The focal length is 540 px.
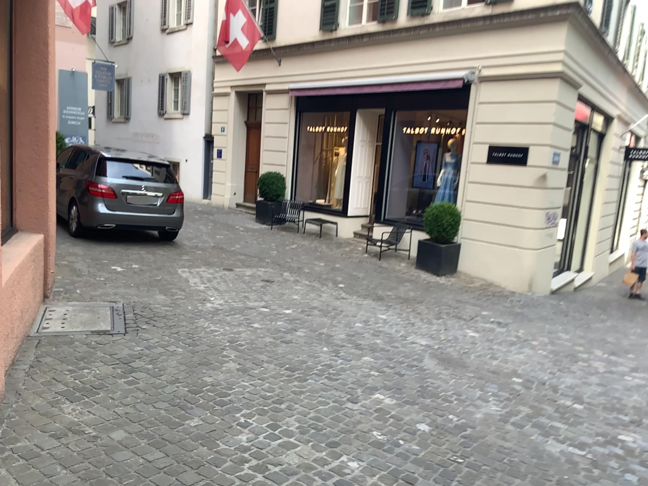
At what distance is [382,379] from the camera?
4094mm

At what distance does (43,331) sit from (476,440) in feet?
10.5

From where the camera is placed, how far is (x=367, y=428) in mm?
3201

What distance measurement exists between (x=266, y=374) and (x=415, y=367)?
140 cm

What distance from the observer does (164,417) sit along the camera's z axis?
299cm

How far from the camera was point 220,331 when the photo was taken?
473 centimetres

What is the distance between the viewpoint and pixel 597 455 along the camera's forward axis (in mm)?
3326

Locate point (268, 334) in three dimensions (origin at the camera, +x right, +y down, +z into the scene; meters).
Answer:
(-0.45, 0.82, 4.84)

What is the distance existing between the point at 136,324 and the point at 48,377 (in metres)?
1.34

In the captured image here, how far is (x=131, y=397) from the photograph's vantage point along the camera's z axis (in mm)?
3199

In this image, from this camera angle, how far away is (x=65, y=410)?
9.55ft

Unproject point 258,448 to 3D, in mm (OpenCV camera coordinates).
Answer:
(-312, 1055, 2781)

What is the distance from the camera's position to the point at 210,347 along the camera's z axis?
4.30m

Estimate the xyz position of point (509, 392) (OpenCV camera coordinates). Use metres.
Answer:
(1.51, 1.19, 4.29)

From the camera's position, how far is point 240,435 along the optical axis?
2895 millimetres
